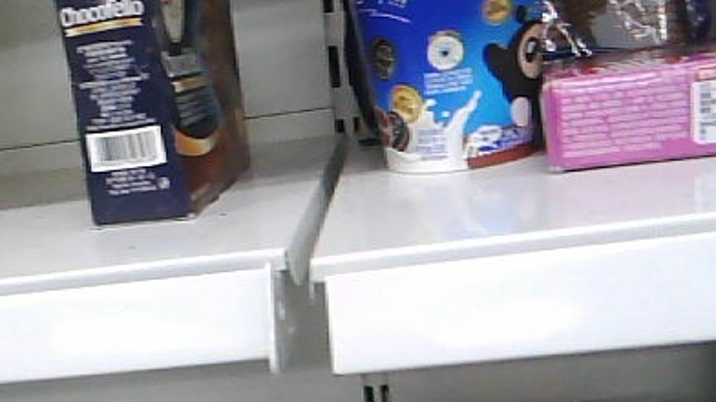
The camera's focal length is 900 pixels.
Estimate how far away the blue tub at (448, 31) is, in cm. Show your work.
Real size: about 7.8 cm
Edge pixels: (358, 41), (545, 22)
Apparent size = sqrt((545 - 358)^2 + (41 - 22)^2) = 188 px
Distance = focal length * real size / apparent size = 900 * 7.8 / 188 = 37.3 cm
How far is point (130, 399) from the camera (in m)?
0.692
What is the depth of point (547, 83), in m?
0.338
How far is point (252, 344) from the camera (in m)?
0.282
